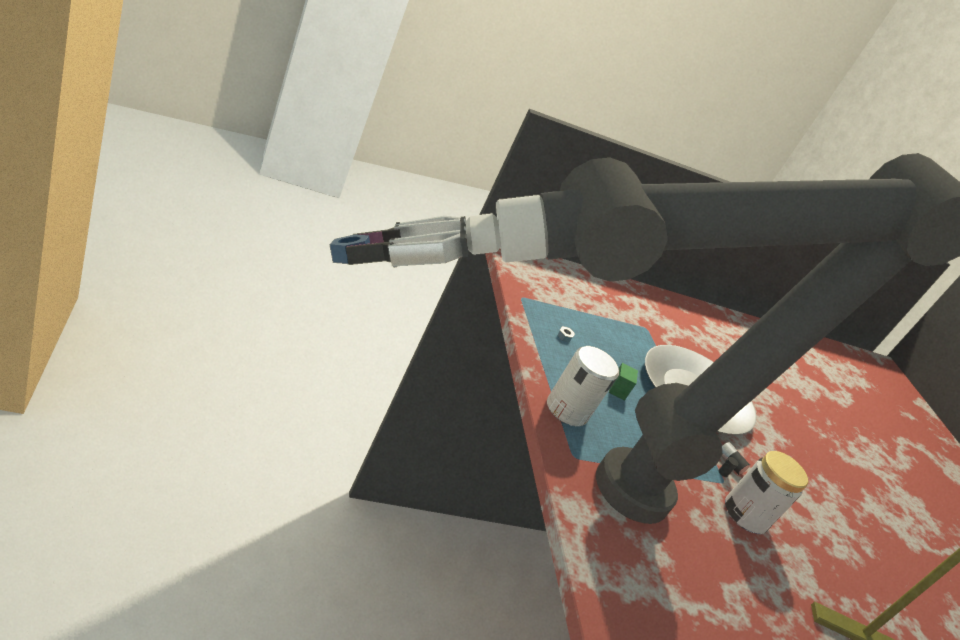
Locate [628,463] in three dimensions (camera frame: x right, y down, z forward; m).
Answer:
(0.213, 0.206, 1.140)

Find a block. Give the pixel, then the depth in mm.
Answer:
(624, 382), 1344 mm

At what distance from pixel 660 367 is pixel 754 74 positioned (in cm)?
312.1

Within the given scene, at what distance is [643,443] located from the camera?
1.12 meters

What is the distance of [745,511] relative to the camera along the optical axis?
120.3 cm

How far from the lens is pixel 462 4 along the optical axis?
11.215 feet

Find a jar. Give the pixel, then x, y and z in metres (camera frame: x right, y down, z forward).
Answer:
(766,492), at (0.424, 0.255, 1.174)

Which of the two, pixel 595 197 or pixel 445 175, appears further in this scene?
pixel 445 175

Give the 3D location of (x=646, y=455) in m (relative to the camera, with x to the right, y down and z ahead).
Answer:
(0.233, 0.189, 1.110)

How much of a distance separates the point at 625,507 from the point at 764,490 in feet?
0.73

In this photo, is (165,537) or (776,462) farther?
(165,537)

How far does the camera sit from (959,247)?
0.90 m

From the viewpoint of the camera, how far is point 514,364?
52.75 inches

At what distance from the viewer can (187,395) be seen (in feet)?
7.34

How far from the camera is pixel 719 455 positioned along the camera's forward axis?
107.7cm

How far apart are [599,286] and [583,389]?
49.5cm

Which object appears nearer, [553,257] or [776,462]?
[553,257]

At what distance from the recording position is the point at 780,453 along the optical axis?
47.65 inches

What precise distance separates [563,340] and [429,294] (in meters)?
1.74
